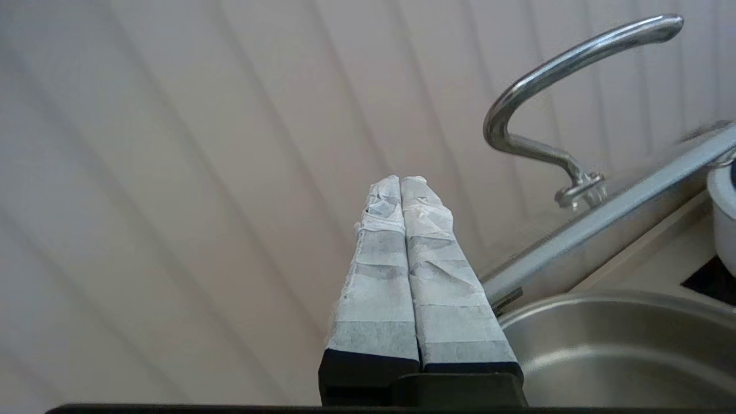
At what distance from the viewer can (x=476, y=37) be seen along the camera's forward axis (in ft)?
1.20

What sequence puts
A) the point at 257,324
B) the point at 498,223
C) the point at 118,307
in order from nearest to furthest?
the point at 118,307, the point at 257,324, the point at 498,223

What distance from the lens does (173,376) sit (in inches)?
14.45

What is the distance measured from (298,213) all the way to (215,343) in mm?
158

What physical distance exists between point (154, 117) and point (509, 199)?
38.2cm

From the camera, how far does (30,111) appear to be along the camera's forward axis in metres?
0.26

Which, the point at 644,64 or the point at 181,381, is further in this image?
the point at 644,64

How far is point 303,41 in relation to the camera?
1.018 feet

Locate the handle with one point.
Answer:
[552, 75]

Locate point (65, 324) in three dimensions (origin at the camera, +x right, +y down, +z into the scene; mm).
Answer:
(-264, 98, 317)

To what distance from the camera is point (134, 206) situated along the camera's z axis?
0.31m

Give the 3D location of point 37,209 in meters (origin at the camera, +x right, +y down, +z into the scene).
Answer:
(-0.258, -0.002, 0.284)

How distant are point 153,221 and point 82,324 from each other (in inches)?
4.45

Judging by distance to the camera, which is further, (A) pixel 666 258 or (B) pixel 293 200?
(A) pixel 666 258

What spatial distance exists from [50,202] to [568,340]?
1.694ft

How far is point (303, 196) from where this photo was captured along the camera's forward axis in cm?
35.8

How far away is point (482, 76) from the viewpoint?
0.38 meters

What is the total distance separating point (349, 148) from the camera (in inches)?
14.11
